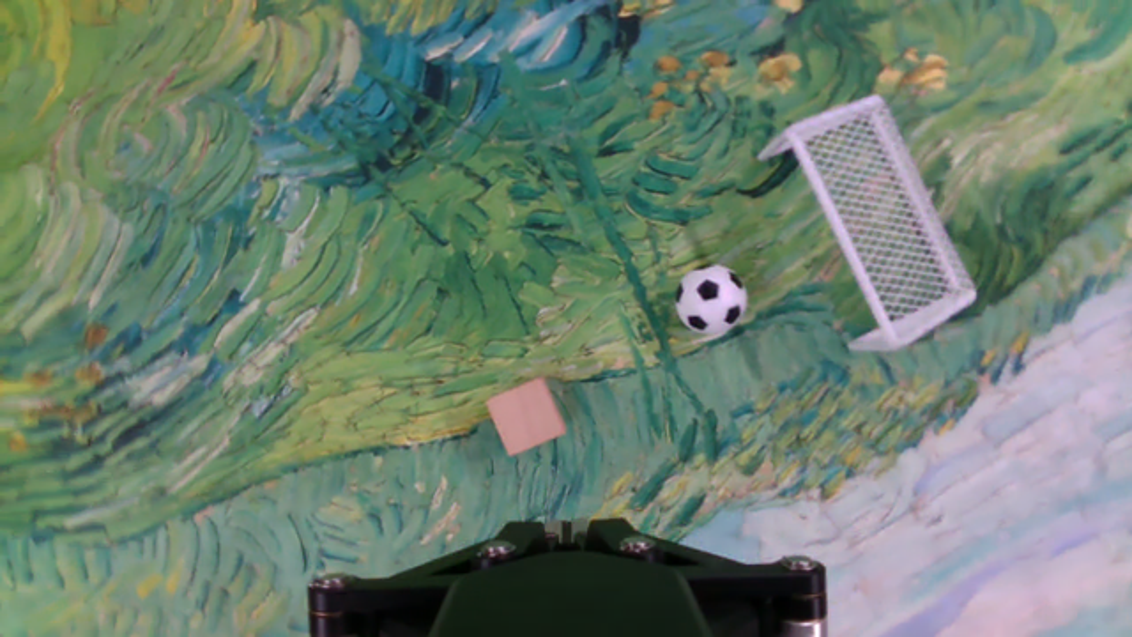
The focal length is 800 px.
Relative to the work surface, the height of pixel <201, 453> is 0.0 cm.
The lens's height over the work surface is 42.3 cm.
